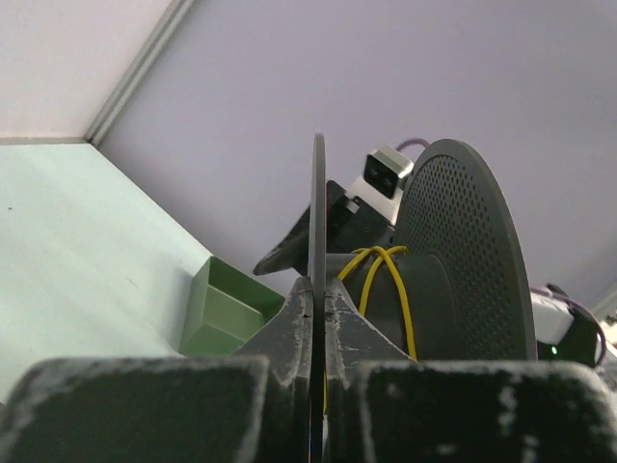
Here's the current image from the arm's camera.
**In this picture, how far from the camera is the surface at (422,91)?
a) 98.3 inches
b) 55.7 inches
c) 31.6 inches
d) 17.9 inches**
c

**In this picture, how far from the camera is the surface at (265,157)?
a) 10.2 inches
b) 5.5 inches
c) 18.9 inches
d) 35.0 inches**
d

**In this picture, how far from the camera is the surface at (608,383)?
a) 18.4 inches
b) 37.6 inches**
b

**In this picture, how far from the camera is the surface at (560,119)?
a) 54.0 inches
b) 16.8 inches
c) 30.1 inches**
c

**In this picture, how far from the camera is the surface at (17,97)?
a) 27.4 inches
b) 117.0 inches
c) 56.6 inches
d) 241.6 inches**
a

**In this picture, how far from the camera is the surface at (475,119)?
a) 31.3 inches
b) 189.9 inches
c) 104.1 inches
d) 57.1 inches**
a

